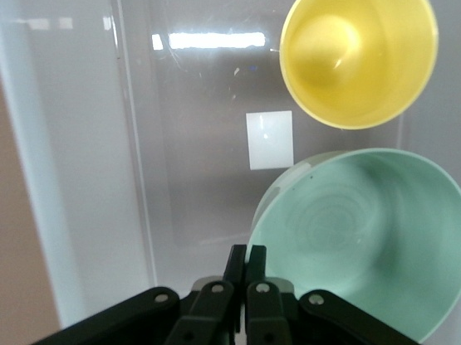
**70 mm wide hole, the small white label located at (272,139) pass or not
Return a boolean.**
True

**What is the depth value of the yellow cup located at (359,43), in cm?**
About 23.1 cm.

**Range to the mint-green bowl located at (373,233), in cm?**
I'd say 20.2 cm.

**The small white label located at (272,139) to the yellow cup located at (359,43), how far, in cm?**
approx 9.6 cm

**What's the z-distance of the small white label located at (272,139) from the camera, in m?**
0.254 m, roughly.

